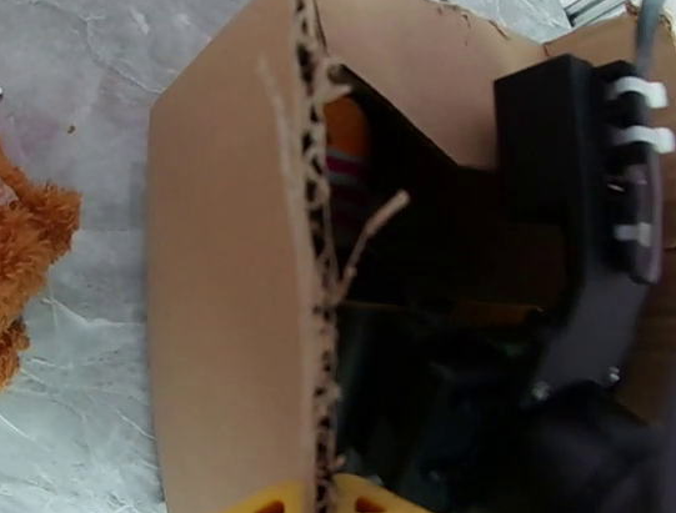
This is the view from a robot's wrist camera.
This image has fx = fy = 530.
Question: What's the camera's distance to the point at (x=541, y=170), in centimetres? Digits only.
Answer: 13.2

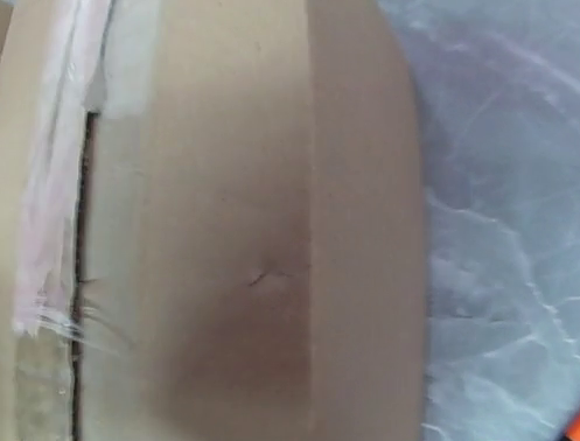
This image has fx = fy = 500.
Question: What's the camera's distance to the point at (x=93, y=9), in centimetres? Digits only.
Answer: 13.1

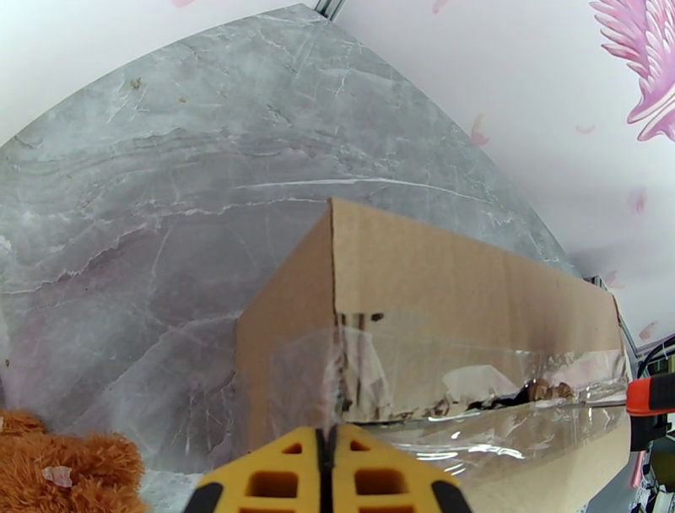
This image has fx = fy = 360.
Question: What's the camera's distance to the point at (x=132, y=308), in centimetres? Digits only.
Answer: 21.5

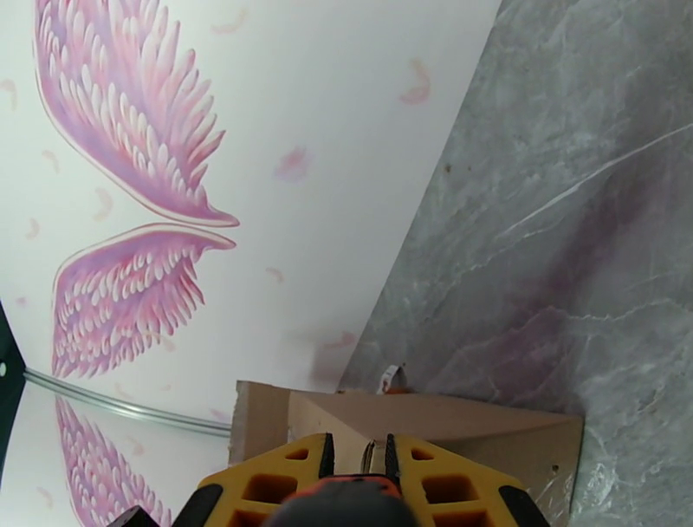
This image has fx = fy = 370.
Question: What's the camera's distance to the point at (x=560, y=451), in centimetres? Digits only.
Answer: 17.7

